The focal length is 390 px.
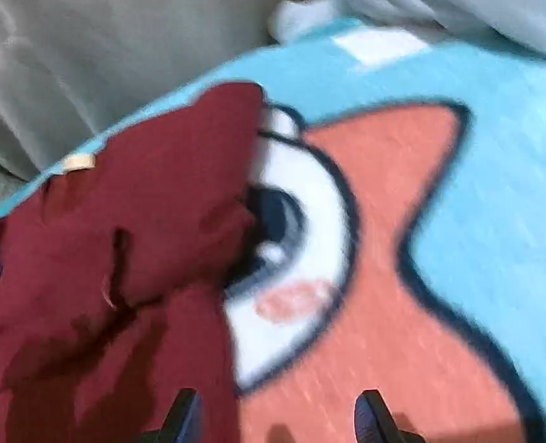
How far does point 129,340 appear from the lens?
0.21 meters

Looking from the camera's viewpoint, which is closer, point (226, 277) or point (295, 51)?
point (226, 277)

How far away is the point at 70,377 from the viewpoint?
0.21 m

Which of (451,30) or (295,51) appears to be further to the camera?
(295,51)

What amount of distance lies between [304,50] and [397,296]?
239mm

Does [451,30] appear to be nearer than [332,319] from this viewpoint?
No

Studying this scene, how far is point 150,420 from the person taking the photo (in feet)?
0.57

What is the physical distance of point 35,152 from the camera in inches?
18.79

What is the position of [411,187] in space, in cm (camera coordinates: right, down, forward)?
(7.2, -2.0, 19.9)

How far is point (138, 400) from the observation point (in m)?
0.19

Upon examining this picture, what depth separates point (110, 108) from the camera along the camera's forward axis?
44.2 cm

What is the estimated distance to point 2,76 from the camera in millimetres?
370

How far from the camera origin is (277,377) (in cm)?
17.0

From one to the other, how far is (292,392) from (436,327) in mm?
70

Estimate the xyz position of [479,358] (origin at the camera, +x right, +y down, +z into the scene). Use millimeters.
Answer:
(85, 53, 137)

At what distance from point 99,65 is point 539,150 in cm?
42.4

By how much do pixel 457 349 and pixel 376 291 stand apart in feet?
0.15

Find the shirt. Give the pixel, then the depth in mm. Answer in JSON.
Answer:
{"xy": [131, 264], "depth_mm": 219}
